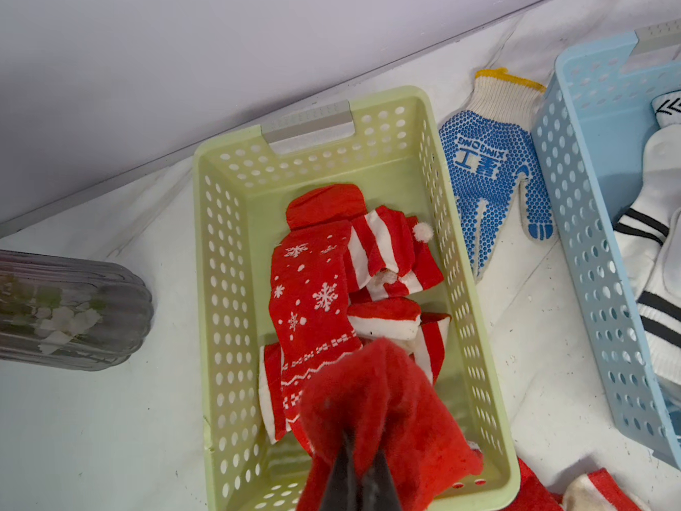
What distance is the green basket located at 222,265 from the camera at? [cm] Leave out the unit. 31.3
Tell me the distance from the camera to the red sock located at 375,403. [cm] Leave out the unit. 8.4
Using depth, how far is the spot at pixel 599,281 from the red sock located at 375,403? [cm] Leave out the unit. 24.7
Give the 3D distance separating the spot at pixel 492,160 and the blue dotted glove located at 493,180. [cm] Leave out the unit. 2.1
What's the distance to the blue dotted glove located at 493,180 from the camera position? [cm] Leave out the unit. 33.2
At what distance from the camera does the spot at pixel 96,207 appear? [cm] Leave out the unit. 43.2
